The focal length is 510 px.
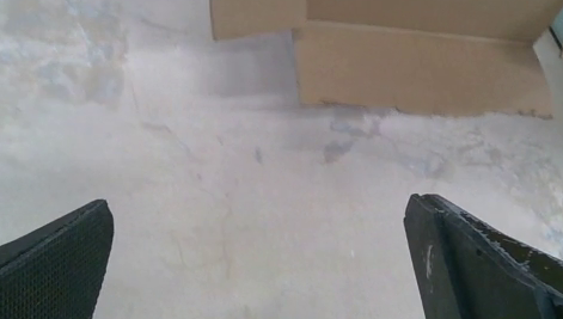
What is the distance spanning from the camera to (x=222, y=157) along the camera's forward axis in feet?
1.099

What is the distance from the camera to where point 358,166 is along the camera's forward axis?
0.385m

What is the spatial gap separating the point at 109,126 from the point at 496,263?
0.841 ft

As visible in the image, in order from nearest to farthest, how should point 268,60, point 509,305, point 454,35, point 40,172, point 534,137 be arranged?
point 509,305
point 40,172
point 454,35
point 268,60
point 534,137

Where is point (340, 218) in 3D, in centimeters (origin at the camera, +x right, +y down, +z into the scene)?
(4.1, 4.0, 35.8)

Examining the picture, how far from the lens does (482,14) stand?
31.9 centimetres

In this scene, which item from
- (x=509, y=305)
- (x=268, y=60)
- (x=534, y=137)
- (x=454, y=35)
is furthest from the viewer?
(x=534, y=137)

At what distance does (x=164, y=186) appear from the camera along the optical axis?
30.8cm

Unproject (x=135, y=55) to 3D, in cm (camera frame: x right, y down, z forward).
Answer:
(-9.6, -6.9, 33.5)

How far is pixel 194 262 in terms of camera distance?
0.298m

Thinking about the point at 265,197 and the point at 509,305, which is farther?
the point at 265,197

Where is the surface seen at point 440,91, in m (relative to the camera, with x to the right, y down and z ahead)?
(0.099, -0.043, 0.314)

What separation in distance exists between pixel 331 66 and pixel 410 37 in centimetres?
6.2

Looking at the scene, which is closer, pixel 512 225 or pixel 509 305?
pixel 509 305

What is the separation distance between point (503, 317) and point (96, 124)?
0.261 meters

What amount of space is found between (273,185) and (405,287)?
0.117m

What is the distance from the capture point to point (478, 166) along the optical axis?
45.0cm

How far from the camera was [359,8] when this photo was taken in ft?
1.003

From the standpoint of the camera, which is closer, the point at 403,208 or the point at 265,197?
the point at 265,197

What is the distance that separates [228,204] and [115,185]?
0.069 metres

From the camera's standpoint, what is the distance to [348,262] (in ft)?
1.137

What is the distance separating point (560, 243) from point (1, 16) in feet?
1.555

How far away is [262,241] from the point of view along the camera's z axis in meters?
0.323
